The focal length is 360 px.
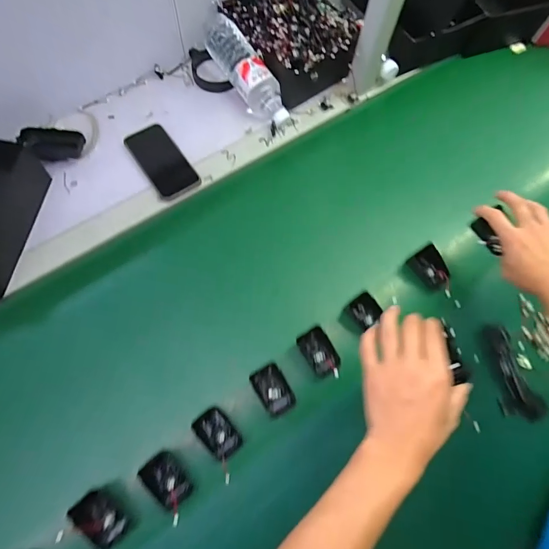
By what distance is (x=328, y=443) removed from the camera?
0.52m

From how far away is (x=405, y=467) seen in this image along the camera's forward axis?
1.011 feet

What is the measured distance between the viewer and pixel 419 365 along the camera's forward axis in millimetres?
346

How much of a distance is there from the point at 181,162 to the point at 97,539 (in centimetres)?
56.1

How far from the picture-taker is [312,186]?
775 millimetres

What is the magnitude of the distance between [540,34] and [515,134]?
231mm

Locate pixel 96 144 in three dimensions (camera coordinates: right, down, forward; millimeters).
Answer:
(-330, -242, 666)

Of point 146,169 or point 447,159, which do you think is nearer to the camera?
point 146,169

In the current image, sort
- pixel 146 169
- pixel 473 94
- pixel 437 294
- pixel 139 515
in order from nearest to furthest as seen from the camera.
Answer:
1. pixel 139 515
2. pixel 437 294
3. pixel 146 169
4. pixel 473 94

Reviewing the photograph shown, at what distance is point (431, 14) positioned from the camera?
0.66m

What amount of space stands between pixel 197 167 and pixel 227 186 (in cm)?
6.3

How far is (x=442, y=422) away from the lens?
12.91 inches

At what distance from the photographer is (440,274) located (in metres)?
0.58

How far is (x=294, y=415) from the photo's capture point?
1.687ft

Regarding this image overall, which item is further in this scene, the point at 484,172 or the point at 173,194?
the point at 484,172

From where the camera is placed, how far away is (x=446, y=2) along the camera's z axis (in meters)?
0.65

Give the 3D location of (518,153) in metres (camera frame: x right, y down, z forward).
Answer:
(0.526, -0.261, 0.775)

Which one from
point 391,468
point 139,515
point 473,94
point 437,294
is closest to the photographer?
point 391,468

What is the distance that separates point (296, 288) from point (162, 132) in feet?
1.41

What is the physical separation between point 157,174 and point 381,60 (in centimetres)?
47.6

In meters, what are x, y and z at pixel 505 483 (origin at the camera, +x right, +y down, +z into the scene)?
(0.303, 0.274, 0.472)

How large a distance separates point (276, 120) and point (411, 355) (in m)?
0.49
